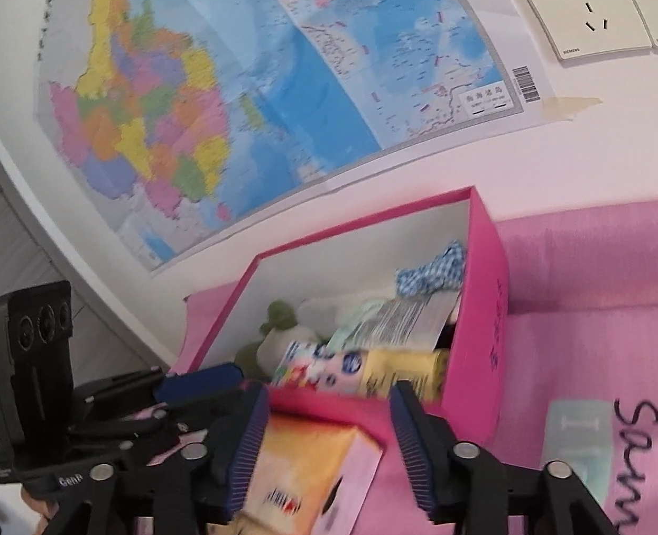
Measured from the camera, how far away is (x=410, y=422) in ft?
0.28

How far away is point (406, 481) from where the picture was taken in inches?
7.35

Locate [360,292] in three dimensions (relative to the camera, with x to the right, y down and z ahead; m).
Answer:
(0.037, 0.029, 0.382)

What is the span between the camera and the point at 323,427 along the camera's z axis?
0.21 metres

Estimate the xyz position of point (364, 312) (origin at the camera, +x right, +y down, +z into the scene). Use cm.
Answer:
(3.1, 3.8, 27.7)

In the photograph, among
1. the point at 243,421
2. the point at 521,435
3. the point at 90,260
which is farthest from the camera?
the point at 90,260

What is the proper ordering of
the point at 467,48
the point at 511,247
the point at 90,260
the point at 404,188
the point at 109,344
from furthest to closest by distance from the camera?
the point at 109,344 → the point at 90,260 → the point at 404,188 → the point at 511,247 → the point at 467,48

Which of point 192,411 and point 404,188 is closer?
point 192,411

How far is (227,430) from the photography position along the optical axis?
0.266 ft

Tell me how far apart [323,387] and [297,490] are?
0.08m

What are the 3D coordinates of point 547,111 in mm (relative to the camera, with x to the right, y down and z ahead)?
(162, -123, 185)

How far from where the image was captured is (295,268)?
39.7 centimetres

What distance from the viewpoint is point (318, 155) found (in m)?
0.32

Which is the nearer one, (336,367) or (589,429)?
(589,429)

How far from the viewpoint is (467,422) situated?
0.15 meters

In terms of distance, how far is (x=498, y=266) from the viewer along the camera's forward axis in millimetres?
226

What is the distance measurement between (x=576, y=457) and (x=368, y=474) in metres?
0.14

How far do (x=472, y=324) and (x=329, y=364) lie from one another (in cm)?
11.5

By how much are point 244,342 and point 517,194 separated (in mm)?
329

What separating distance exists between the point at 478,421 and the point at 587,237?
17.5 centimetres

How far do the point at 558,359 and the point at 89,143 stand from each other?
2.630ft

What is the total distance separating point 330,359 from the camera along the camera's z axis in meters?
0.24
